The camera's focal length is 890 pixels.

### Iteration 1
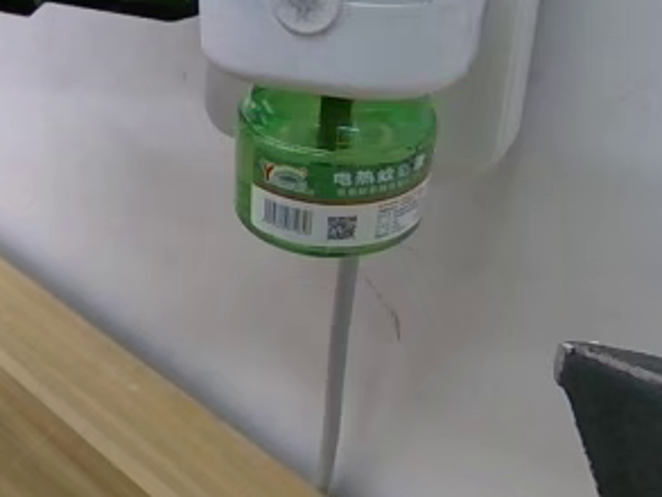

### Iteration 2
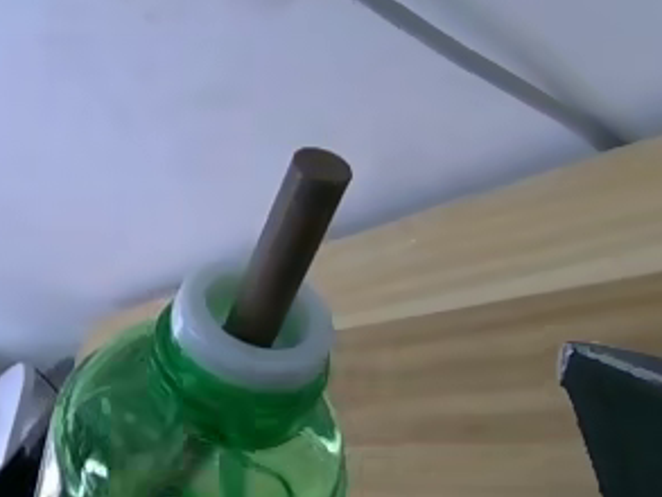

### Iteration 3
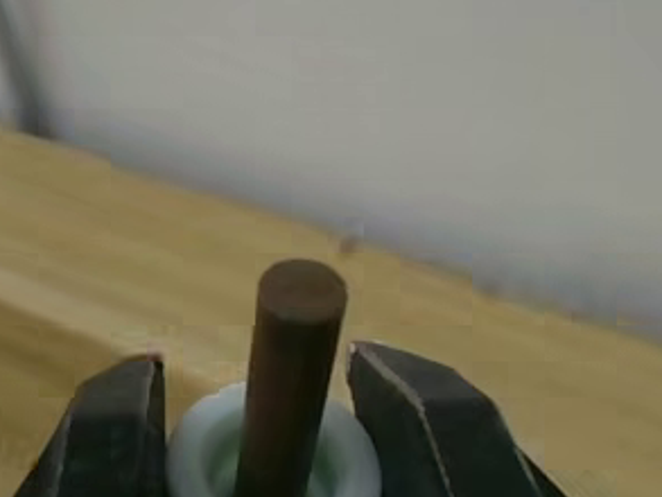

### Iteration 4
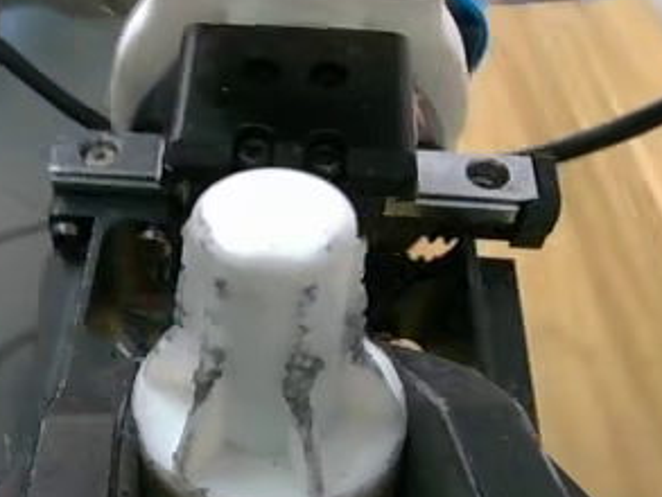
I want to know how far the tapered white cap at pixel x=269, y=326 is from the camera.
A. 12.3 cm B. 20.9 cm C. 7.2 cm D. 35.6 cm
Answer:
C
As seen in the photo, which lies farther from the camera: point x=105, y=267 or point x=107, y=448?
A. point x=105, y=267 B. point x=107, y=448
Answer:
A
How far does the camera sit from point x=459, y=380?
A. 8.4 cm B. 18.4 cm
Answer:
A
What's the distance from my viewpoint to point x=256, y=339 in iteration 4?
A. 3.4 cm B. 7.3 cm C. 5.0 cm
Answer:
B
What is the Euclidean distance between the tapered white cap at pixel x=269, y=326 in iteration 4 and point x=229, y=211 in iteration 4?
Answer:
1.1 cm
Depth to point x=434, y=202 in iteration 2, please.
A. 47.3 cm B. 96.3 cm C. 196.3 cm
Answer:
A
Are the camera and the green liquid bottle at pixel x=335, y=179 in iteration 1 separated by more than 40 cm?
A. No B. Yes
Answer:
A
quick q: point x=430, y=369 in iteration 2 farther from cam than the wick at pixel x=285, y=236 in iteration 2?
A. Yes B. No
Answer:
A
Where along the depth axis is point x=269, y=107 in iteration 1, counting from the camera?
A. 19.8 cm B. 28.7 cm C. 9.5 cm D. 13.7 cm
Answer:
A
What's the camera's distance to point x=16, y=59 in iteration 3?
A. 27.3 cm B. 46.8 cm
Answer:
A
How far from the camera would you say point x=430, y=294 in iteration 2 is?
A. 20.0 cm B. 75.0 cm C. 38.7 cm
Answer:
C
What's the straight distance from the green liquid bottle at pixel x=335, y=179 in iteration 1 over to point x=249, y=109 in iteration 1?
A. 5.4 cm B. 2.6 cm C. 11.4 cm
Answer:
B
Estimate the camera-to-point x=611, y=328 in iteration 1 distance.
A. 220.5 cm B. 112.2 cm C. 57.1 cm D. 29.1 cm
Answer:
D
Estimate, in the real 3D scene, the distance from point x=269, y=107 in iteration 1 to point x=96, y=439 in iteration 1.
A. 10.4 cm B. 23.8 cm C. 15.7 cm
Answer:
B
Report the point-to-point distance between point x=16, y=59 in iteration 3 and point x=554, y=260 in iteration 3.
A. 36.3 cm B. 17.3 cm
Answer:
B
